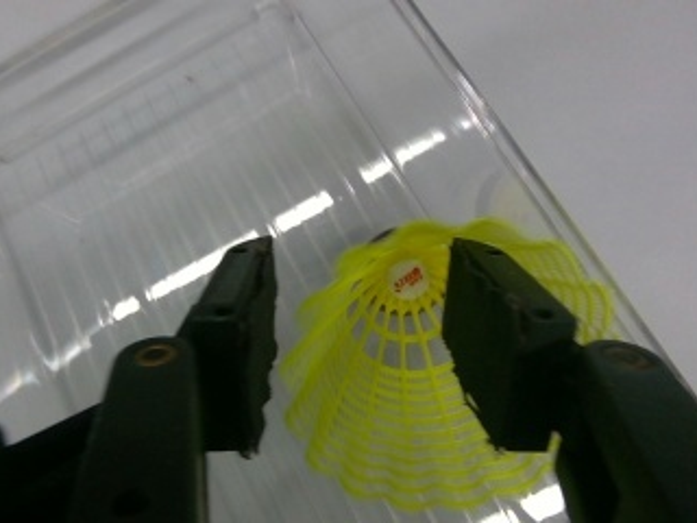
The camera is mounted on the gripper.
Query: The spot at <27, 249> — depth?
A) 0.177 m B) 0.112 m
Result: A
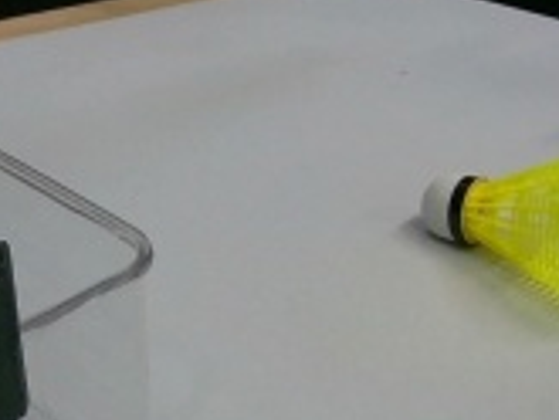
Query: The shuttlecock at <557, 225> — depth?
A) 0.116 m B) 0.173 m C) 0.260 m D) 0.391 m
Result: C
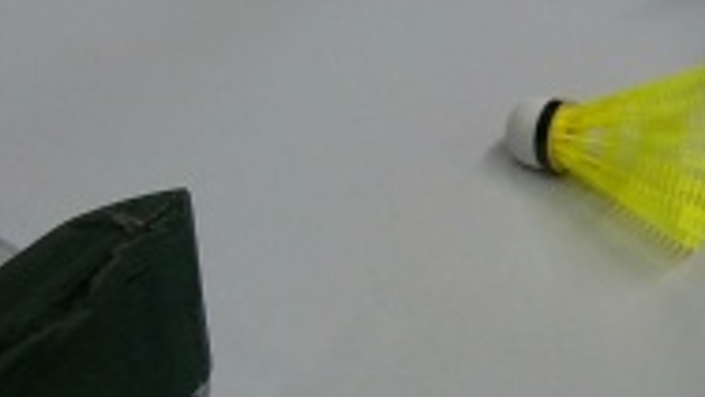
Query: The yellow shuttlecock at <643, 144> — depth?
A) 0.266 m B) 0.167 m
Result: A
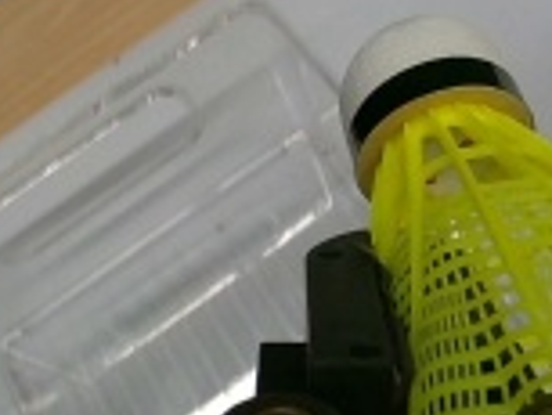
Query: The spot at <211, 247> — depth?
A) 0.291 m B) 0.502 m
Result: A
